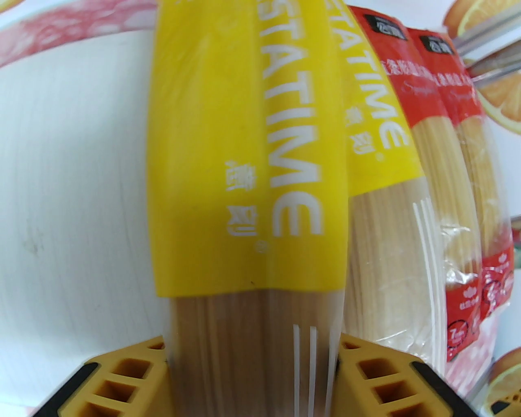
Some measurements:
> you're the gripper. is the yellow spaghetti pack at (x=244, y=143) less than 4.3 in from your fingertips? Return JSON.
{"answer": true}
